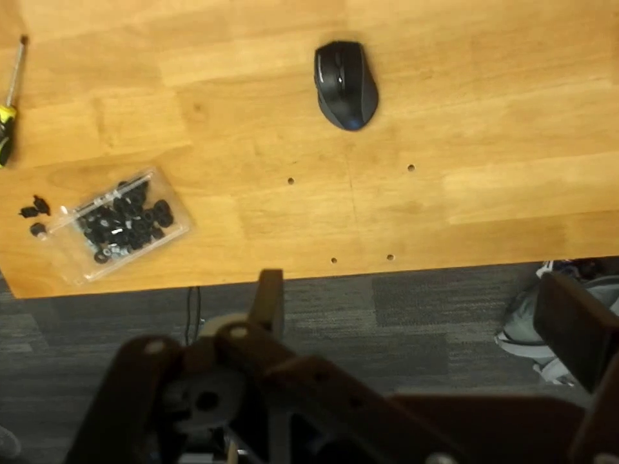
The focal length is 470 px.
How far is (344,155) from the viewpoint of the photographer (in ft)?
2.02

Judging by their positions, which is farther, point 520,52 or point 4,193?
point 4,193

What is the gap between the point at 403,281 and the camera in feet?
4.94

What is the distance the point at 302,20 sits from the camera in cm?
54.9

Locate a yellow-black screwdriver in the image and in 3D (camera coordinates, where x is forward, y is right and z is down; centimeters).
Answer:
[0,136], at (65.9, -42.4, -13.2)

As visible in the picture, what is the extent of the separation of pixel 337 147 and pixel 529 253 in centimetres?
29.5

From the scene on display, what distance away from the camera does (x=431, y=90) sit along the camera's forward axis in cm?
56.0

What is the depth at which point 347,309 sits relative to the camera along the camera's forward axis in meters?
1.59

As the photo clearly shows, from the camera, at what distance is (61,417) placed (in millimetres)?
2050

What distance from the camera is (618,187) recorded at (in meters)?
0.57

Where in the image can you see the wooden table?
(516,96)

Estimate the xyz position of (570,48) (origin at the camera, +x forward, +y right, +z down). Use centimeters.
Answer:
(51.6, 28.7, -20.2)

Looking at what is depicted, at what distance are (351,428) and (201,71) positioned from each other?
23.11 inches

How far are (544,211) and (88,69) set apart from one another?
61.6cm

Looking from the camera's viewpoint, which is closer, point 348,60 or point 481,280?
point 348,60

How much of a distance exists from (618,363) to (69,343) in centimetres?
205.0

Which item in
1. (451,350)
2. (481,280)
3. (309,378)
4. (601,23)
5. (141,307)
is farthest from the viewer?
(141,307)

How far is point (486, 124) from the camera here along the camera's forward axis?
567mm

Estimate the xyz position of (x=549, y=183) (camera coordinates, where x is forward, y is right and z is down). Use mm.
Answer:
(586, 299, -61)
